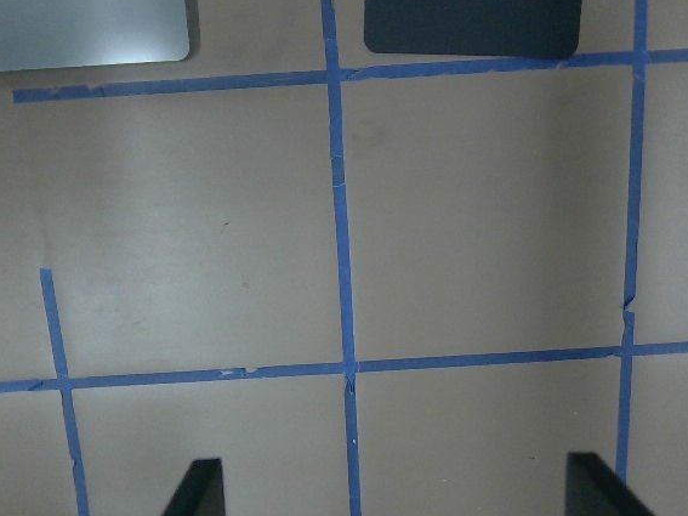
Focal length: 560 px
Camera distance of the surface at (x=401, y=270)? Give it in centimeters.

I'd estimate 46.6 centimeters.

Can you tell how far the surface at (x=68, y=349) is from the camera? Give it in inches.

That's 18.8 inches.

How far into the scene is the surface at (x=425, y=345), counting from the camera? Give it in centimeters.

47.7 centimeters or so.

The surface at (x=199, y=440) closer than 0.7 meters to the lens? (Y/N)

Y

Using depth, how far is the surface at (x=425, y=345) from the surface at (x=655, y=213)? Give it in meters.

Looks like 0.217 meters.

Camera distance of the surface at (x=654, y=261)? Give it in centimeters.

Depth: 46.5 centimeters.

